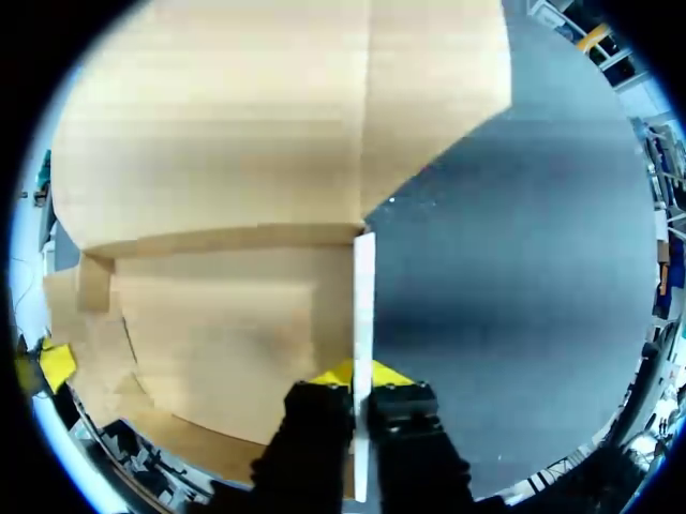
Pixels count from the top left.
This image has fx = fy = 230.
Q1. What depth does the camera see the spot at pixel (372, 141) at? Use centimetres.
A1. 9.9

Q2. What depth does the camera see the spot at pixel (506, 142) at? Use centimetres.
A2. 9.7

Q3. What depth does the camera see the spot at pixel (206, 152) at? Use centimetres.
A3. 10.1

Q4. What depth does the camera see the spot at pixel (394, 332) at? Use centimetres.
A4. 10.7

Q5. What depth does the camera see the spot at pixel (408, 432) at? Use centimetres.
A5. 5.5

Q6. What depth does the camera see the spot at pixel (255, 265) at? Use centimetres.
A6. 10.7

